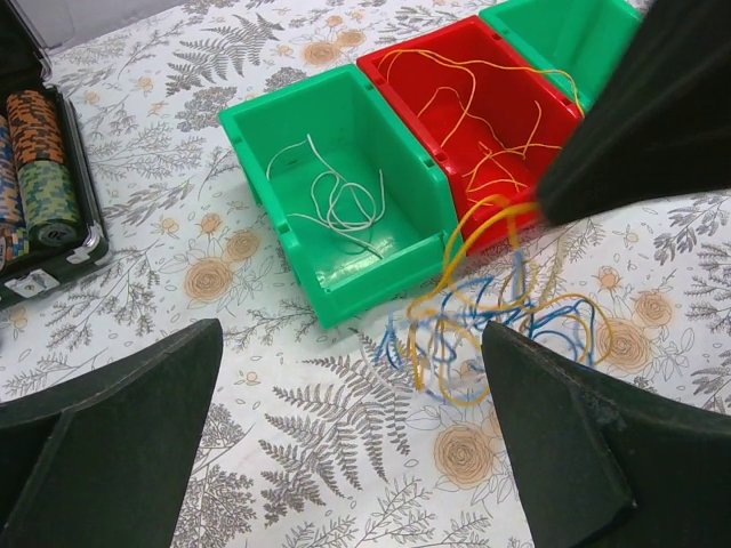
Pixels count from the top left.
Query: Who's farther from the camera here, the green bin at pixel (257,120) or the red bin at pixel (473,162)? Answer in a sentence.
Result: Out of the green bin at pixel (257,120) and the red bin at pixel (473,162), the one further from the camera is the red bin.
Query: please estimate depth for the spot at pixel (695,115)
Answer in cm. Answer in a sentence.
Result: Seen from the camera, the spot at pixel (695,115) lies at a depth of 12.0 cm.
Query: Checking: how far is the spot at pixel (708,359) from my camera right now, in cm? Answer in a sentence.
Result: From the lens, the spot at pixel (708,359) is about 32.4 cm away.
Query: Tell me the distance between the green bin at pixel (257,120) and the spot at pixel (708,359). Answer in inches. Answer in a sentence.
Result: As the crow flies, the green bin at pixel (257,120) to the spot at pixel (708,359) is 15.2 in.
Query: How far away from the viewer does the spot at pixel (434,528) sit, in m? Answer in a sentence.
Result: The distance from the camera to the spot at pixel (434,528) is 0.283 m.
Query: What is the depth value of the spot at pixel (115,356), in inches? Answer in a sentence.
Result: The spot at pixel (115,356) sits 13.5 in from the camera.
